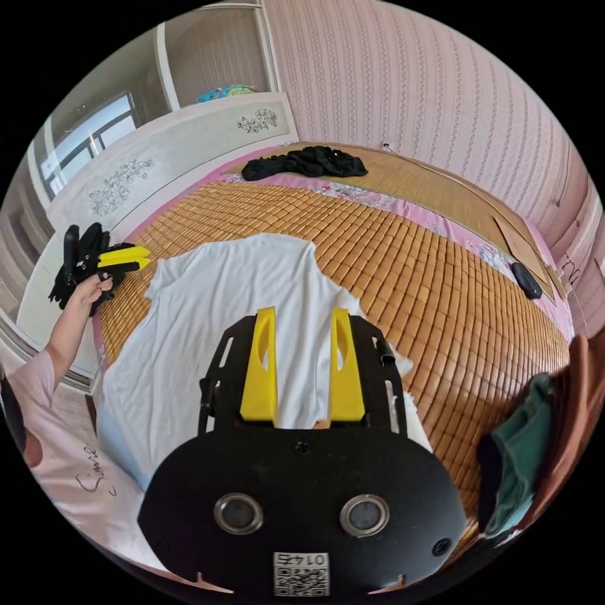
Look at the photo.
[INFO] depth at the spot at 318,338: 10.8 in
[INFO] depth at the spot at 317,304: 12.0 in
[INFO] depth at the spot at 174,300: 13.6 in
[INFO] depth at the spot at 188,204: 25.8 in
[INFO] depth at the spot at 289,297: 12.6 in
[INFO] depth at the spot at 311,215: 18.1 in
